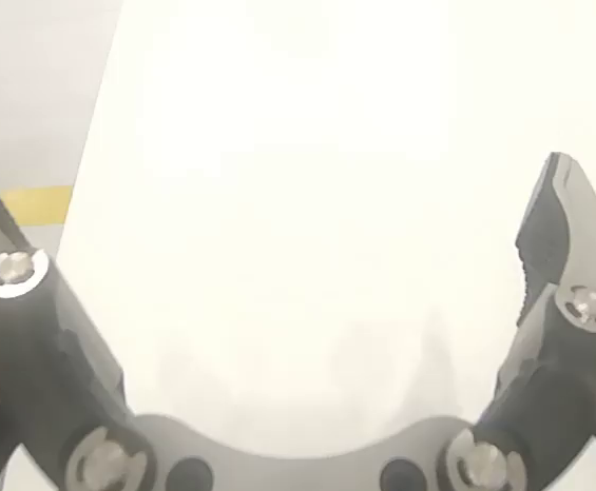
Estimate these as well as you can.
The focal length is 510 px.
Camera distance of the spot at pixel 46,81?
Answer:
144.3 centimetres
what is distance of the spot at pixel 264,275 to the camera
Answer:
27.5 centimetres
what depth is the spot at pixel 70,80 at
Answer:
142.9 centimetres
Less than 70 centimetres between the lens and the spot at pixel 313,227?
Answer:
Yes
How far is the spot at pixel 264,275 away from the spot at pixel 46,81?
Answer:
146.9 centimetres
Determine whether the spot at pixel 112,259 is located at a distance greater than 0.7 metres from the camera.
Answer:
No
